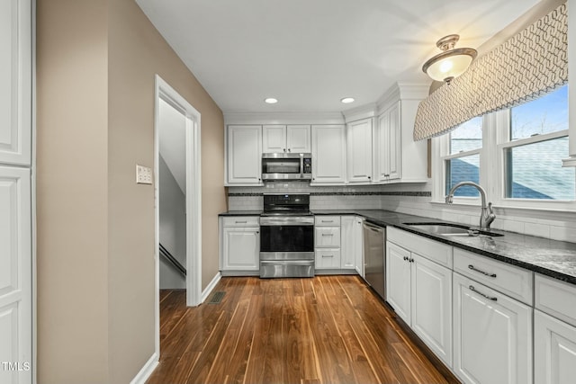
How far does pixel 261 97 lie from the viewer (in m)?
3.52

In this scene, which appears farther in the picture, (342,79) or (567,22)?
(342,79)

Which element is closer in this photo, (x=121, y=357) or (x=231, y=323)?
(x=121, y=357)

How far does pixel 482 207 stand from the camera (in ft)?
6.84

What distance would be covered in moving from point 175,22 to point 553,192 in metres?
2.81

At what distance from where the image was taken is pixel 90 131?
1.41m

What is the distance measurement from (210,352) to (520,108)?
2.95 m

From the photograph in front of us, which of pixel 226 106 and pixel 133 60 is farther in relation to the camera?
pixel 226 106

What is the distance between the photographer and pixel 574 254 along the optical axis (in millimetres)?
1331

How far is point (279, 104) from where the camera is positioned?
383cm

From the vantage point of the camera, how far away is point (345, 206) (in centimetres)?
455

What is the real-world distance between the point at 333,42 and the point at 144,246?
209cm

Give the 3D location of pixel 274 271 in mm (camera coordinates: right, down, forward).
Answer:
(-195, 1108, 3826)

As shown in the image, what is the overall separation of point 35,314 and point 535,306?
231cm

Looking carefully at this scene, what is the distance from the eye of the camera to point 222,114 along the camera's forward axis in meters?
4.15

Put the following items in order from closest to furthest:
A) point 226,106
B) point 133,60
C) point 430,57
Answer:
point 133,60 < point 430,57 < point 226,106

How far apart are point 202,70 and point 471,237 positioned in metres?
2.70

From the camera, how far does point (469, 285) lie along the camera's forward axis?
153 cm

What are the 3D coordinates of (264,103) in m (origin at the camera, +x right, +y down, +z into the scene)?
(-0.33, -1.22, 3.78)

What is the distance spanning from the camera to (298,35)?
6.91 feet

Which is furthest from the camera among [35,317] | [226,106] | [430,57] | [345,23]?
[226,106]

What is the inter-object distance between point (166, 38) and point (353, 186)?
335cm

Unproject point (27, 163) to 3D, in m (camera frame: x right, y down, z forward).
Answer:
(-1.28, -0.14, 1.35)
